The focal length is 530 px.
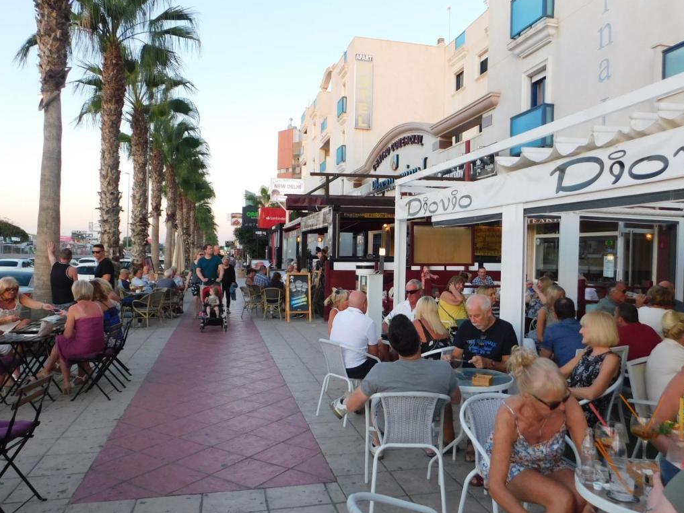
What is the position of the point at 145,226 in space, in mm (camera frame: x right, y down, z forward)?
(-6900, -1053, 18496)

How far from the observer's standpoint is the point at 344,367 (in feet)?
16.1

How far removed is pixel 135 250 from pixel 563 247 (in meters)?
13.5

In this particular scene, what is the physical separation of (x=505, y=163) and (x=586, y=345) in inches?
80.3

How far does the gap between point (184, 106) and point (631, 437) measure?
20.7 meters

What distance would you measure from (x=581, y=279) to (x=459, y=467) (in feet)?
25.7

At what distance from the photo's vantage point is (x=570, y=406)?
2.65m

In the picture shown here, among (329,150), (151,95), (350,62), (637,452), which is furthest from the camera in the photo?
(329,150)

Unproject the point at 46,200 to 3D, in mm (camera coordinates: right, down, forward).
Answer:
(-4916, -933, 8746)

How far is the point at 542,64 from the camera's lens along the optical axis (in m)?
12.0

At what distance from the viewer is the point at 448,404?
3.85 meters

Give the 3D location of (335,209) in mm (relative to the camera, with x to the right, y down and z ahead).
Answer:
(-165, -1203, 13510)

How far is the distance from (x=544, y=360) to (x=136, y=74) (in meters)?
17.1

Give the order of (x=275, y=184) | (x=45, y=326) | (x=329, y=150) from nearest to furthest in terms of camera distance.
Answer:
1. (x=45, y=326)
2. (x=329, y=150)
3. (x=275, y=184)

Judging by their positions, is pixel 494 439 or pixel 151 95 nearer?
pixel 494 439

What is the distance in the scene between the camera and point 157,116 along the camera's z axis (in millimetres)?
21614

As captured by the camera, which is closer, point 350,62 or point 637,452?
point 637,452

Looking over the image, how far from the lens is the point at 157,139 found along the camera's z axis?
76.1ft

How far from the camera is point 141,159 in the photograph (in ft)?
61.2

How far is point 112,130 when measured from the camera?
13550mm

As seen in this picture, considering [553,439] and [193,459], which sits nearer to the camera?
[553,439]

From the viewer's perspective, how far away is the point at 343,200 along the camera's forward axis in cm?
1342

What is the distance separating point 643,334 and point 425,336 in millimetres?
1874
